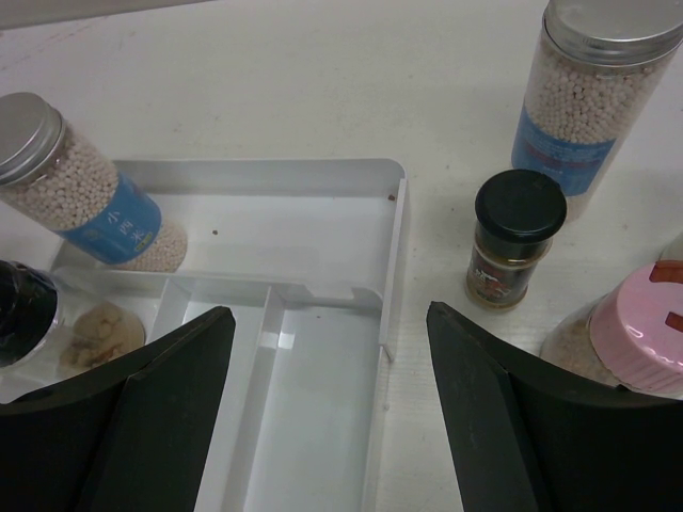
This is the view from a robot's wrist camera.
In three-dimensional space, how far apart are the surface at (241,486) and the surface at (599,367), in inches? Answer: 8.4 in.
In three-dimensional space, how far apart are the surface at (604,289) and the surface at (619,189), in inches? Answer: 3.2 in.
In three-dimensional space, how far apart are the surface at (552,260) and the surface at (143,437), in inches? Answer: 10.9 in.
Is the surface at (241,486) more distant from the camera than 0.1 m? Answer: Yes.
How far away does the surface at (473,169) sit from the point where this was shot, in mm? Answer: 333 mm.
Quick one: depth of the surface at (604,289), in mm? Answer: 272 mm.
